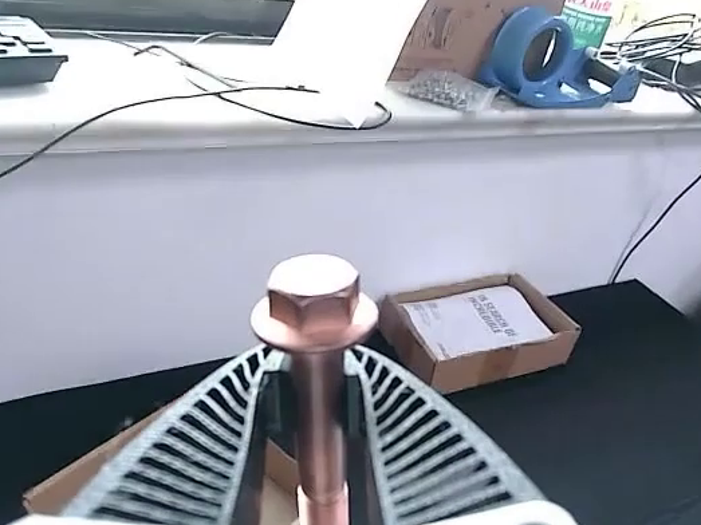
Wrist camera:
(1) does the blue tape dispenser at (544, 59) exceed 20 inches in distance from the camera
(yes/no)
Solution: yes
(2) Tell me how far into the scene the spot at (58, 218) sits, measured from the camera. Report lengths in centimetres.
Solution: 52.5 centimetres
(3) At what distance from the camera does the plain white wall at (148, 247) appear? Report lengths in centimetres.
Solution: 57.6 centimetres
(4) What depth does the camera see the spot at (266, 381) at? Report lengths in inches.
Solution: 4.6 inches
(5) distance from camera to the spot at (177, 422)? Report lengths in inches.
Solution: 4.0 inches
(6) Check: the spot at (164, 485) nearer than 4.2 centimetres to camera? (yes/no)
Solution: no
